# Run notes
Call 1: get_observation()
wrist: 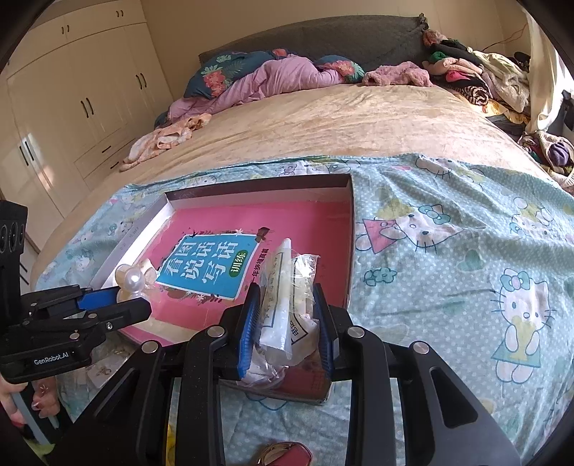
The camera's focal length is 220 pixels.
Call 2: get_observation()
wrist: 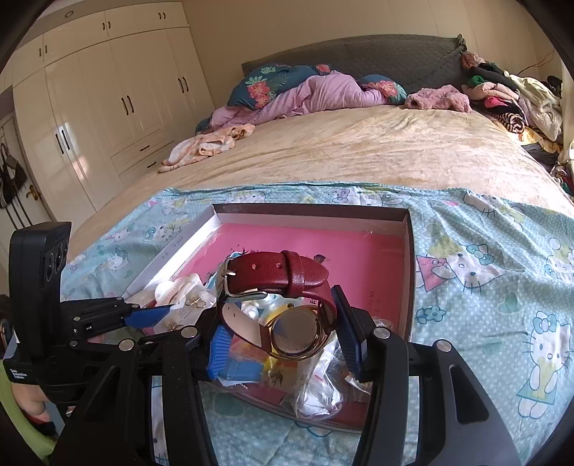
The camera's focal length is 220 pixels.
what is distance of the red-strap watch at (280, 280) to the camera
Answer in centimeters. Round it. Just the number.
8

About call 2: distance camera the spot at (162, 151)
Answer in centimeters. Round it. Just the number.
204

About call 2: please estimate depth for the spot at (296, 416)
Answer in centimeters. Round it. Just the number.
10

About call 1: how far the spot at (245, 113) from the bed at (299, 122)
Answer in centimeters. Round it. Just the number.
51

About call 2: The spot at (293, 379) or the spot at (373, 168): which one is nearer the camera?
spot at (293, 379)

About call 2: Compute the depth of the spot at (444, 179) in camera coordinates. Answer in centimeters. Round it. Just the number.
33

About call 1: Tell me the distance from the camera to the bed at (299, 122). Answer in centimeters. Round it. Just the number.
57

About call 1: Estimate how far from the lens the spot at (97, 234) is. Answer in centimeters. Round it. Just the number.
39

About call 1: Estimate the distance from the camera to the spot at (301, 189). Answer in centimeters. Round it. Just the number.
27

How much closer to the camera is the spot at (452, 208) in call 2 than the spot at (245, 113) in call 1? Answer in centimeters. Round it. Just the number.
68

